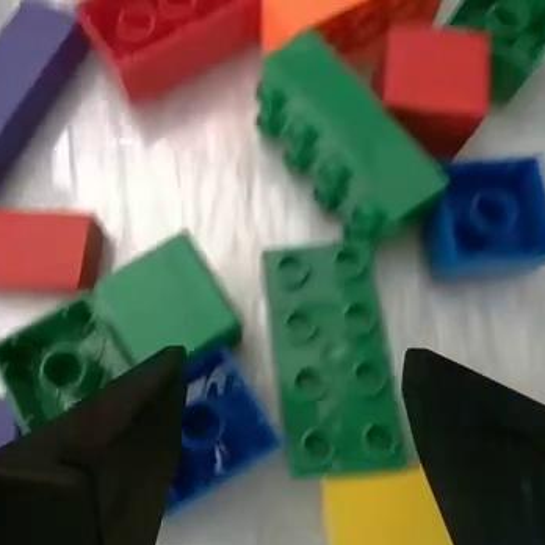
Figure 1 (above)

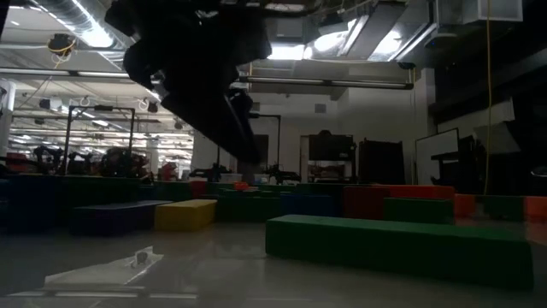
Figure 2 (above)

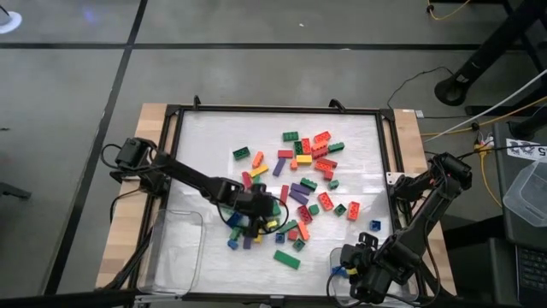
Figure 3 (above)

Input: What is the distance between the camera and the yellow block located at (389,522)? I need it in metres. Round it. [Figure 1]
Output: About 0.13 metres.
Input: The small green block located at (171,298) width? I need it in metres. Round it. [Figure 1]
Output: About 0.03 metres.
